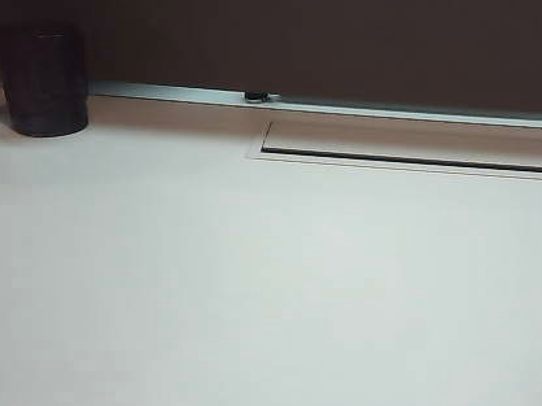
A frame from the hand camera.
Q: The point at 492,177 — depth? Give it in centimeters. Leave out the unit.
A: 55.3
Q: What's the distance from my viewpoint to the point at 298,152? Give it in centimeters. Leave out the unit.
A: 59.5
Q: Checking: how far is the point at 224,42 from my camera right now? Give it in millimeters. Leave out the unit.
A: 672
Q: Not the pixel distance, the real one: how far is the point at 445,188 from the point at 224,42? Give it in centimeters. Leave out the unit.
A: 30.3
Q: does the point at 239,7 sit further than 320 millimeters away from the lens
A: Yes.
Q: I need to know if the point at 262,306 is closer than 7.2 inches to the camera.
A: No.
